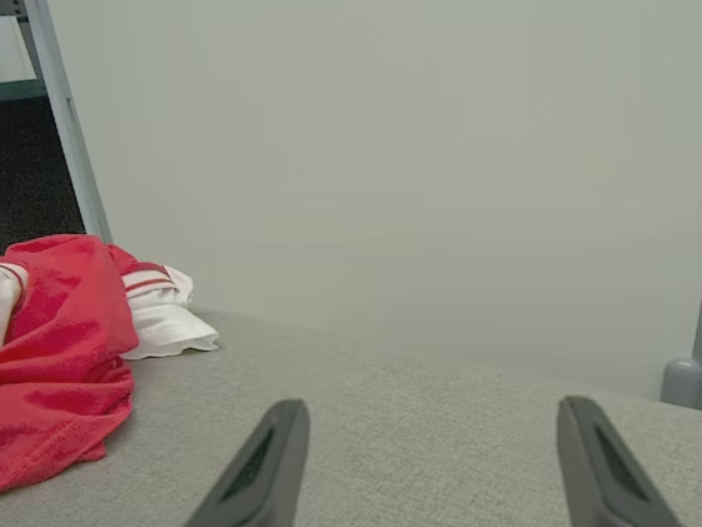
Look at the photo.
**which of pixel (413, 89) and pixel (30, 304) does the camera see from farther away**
Pixel (413, 89).

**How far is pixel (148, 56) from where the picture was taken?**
96.8 centimeters.

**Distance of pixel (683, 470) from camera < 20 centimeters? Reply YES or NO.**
NO.

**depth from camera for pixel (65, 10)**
103.7 centimeters.

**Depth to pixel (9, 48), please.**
207.5 centimeters.

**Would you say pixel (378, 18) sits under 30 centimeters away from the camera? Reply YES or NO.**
NO.

